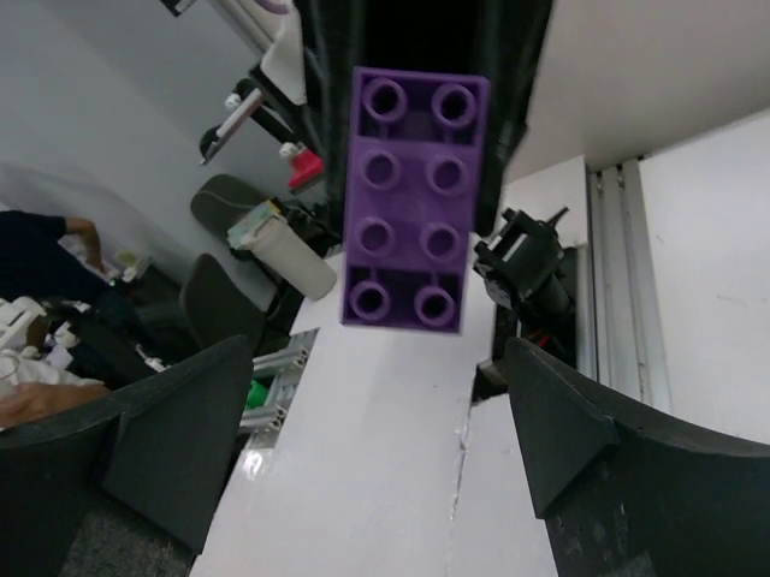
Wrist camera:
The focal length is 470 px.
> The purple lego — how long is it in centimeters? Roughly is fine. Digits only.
6
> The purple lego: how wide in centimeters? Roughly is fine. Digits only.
3
